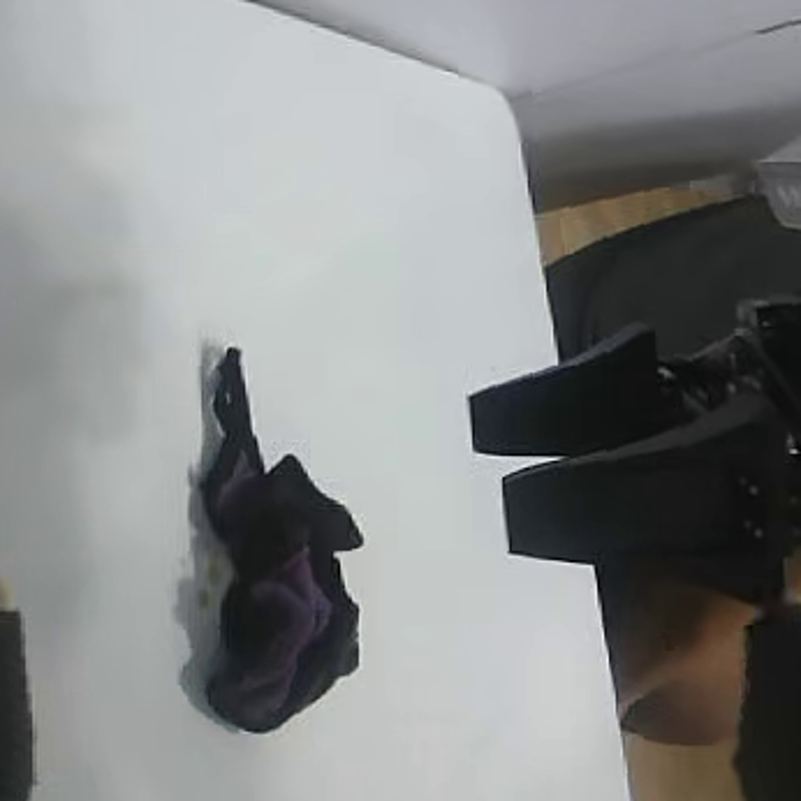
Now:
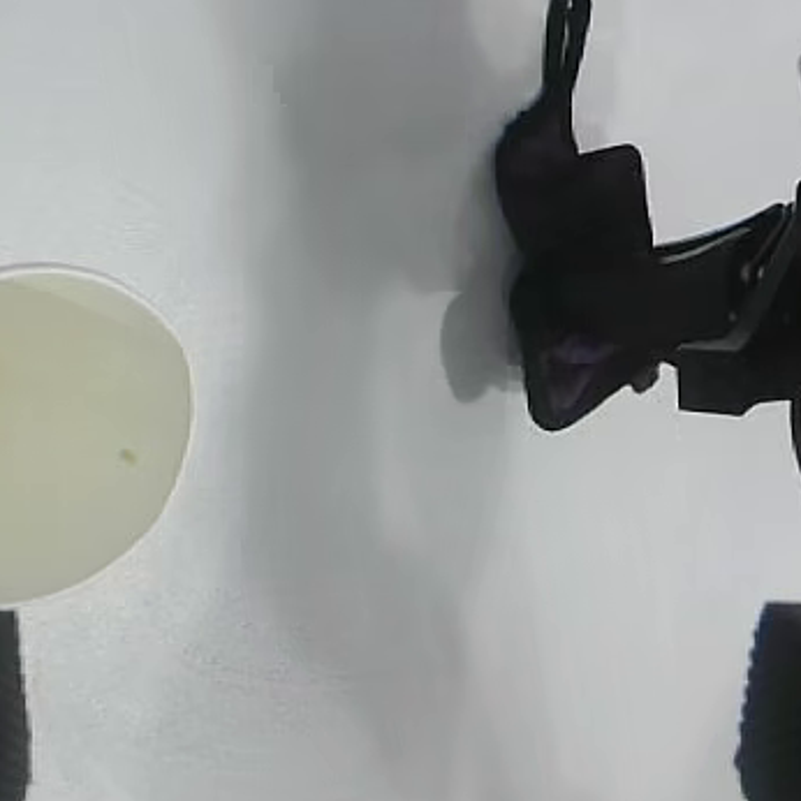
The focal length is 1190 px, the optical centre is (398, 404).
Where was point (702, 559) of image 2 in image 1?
[459, 708]
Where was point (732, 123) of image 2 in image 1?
[350, 308]
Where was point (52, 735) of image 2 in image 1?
out of view
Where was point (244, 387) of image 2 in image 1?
out of view
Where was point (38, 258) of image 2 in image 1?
out of view
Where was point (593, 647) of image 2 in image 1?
out of view
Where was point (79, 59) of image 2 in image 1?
out of view
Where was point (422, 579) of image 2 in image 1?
out of view
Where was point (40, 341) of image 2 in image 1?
out of view
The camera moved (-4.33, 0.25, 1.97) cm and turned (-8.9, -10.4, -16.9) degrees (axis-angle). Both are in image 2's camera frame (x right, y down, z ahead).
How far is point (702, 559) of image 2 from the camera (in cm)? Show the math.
Same point in image 1: (459, 708)
Lens distortion: small
Corrected for the turn = (459, 708) rotated by (8.9, 10.4, 16.9) degrees = (608, 559)
Disparity in x = 608 - 702 = -94 px
Pixels from centre = 608 - 398 = 210 px
Depth = (focal length × move right - pixels from centre × move ahead) / disparity = (1190 × (-4.33) - 210 × 1.97) / (-94) = (-5152.7 - 413.7) / (-94) = -5566.4 / (-94) = 59.2 cm
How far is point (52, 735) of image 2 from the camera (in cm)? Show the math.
Same point in image 1: out of view, so can't triangulate
Depth by eye ≈ 33.5 cm
